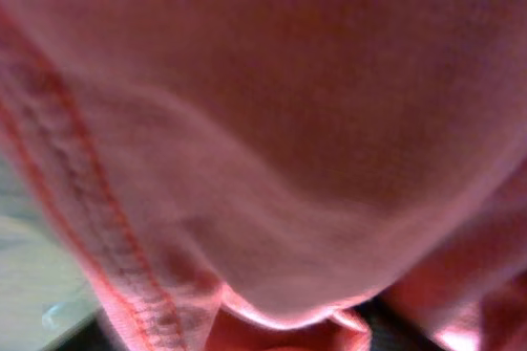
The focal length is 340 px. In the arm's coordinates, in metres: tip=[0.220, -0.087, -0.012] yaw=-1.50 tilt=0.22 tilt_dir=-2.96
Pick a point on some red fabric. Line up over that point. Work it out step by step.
Red fabric: pixel (298, 157)
Spot straight below the gripper: (242, 309)
Gap right in the picture: about 0.009 m
Gap up in the picture: about 0.054 m
Picture right, in the arm's axes = (cos(yaw), sin(yaw)) = (cos(-1.50), sin(-1.50)) = (0.071, -0.997)
Picture up, in the arm's axes = (-sin(yaw), cos(yaw)) = (0.997, 0.071)
Move = gap right * picture right + gap up * picture up = 0.009 * (0.071, -0.997) + 0.054 * (0.997, 0.071) = (0.054, -0.005) m
Goal = tip + move = (0.220, -0.087) + (0.054, -0.005) = (0.274, -0.092) m
Length of the move = sqrt(0.054^2 + (-0.005)^2) = 0.054 m
Lined up already (within 0.02 m)? 0.054 >= 0.02, so no
